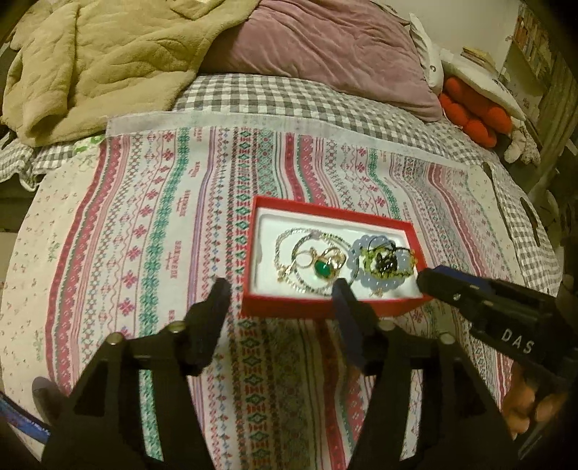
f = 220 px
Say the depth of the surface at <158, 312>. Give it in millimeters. Around 170 millimeters.
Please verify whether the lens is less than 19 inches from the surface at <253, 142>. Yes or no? Yes.
